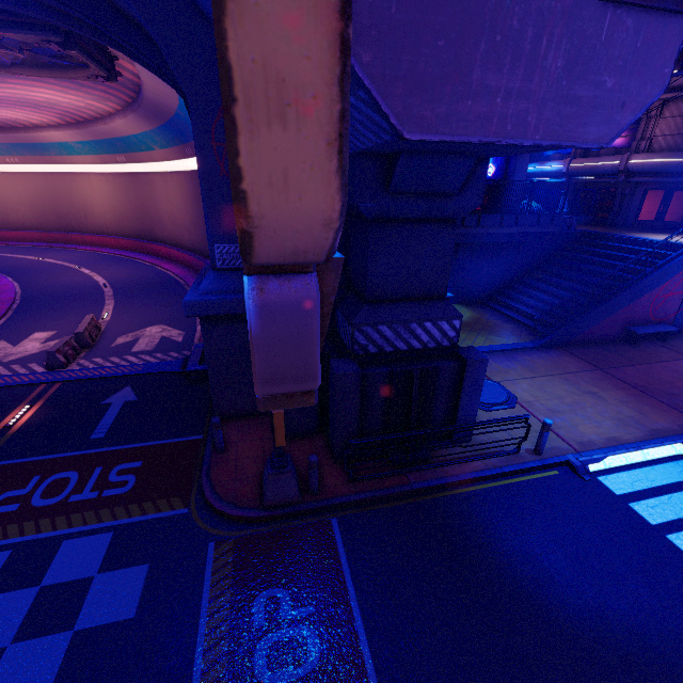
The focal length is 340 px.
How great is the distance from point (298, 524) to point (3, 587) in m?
5.40

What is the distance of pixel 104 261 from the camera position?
32219 millimetres

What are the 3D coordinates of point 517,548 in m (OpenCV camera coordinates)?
(3.65, 4.30, 7.11)

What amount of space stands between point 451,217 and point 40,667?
10.9m

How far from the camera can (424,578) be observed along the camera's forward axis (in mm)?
6512

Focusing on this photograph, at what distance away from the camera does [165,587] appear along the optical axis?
248 inches

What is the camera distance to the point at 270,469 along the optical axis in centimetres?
763

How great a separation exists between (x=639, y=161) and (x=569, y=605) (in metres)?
28.1

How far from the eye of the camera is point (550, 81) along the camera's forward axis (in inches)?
172

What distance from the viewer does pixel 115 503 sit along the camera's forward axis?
794cm

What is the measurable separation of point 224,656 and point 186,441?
5.63 meters

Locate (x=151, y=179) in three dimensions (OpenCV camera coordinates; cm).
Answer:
(-1755, -1490, 3147)

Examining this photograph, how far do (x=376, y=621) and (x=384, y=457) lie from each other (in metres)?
3.77

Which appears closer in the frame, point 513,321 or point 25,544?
point 25,544

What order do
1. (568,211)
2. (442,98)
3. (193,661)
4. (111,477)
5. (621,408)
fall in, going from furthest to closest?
1. (568,211)
2. (621,408)
3. (111,477)
4. (193,661)
5. (442,98)

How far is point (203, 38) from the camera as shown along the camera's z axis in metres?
7.21

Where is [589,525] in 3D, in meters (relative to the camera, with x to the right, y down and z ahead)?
(5.53, 4.11, 7.62)

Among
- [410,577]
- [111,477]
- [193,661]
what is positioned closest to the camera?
[193,661]

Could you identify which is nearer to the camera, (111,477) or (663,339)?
(111,477)

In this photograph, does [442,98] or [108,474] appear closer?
[442,98]

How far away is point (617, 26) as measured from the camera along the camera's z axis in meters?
4.28

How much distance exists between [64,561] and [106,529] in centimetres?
79

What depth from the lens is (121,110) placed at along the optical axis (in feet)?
79.5
